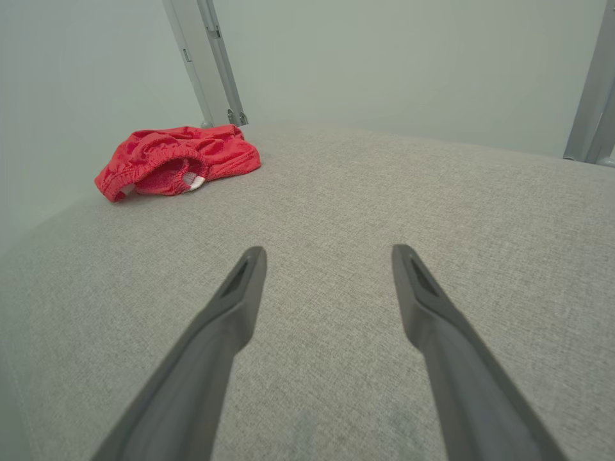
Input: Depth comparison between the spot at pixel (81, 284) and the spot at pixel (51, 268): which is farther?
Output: the spot at pixel (51, 268)
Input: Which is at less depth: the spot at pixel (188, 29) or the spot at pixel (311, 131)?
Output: the spot at pixel (311, 131)
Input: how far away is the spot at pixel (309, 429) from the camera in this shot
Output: 147 mm
